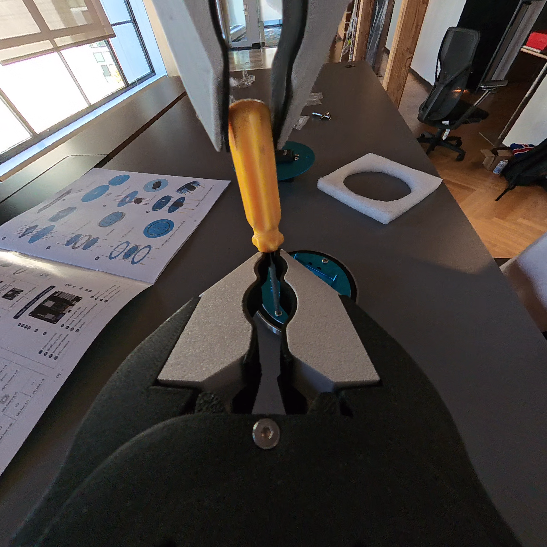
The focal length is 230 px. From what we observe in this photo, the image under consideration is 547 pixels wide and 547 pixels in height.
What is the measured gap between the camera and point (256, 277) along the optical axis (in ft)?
0.352

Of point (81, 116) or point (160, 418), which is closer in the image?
point (160, 418)

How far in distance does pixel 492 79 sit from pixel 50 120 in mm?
6879

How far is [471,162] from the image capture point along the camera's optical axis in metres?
2.525

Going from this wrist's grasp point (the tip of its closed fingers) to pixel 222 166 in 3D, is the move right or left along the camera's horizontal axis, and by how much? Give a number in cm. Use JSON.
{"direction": "left", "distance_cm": 9.0}

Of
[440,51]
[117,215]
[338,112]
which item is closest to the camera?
[117,215]

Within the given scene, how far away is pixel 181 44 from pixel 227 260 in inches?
7.98

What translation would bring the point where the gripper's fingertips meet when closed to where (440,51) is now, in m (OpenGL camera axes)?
(1.608, 2.125, -2.055)

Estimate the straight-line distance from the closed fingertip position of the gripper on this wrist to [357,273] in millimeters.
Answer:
119

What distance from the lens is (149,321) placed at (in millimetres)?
216

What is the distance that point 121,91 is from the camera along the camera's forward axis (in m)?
4.356

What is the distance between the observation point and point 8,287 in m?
0.236

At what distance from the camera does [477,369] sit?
0.170 meters

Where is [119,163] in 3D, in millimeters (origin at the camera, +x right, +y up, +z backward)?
(-297, 211, -443)

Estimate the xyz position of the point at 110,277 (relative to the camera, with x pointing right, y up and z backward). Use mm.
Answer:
(-180, -4, -254)

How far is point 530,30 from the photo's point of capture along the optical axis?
335.9cm

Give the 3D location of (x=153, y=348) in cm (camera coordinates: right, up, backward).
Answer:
(-3.9, -2.4, -7.4)

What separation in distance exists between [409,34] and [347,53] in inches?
126.15

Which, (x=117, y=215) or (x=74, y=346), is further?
(x=117, y=215)

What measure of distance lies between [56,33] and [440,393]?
5482 millimetres

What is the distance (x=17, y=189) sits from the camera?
406 mm

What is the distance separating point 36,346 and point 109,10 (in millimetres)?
6667

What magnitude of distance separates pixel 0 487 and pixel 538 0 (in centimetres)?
618.6

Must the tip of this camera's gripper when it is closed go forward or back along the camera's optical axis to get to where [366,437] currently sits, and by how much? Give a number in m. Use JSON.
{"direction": "back", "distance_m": 0.103}

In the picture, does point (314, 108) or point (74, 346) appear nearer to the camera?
point (74, 346)

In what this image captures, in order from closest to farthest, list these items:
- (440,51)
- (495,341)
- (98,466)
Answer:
(98,466) < (495,341) < (440,51)

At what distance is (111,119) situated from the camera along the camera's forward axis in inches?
24.48
